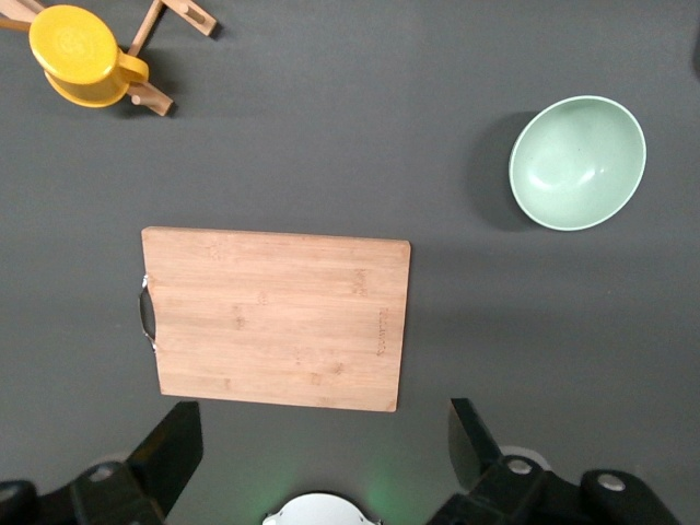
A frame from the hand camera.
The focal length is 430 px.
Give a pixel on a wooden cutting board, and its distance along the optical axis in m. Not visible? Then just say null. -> (273, 328), 0.550 meters
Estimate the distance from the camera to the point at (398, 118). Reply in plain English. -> Roughly 0.477 meters.
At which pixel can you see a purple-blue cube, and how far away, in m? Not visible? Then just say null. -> null
